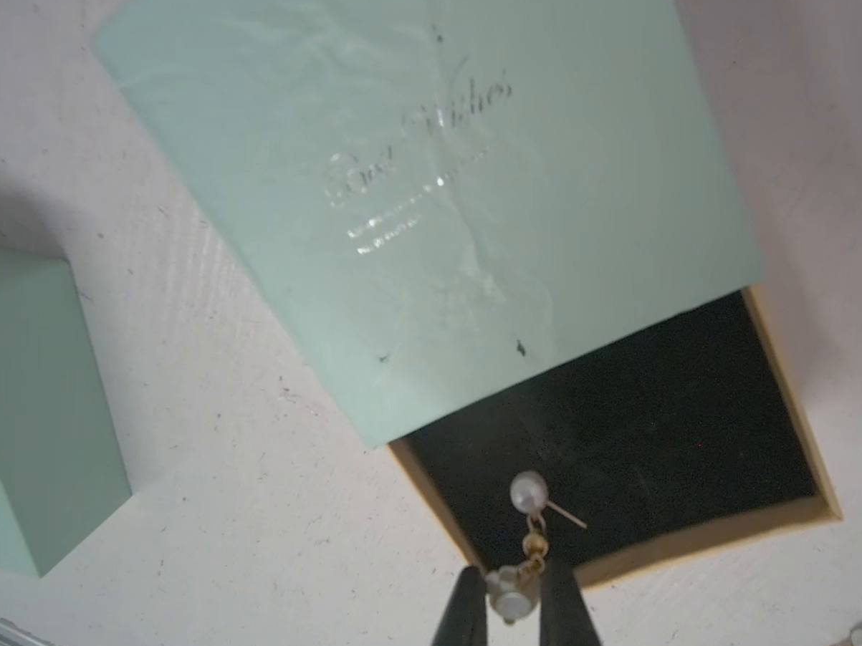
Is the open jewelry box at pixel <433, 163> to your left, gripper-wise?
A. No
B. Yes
B. Yes
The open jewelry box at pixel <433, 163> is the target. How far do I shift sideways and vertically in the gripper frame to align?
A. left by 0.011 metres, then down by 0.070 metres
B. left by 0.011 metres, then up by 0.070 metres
B. left by 0.011 metres, then up by 0.070 metres
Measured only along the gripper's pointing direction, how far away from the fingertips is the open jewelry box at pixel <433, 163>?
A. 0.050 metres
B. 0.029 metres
B. 0.029 metres
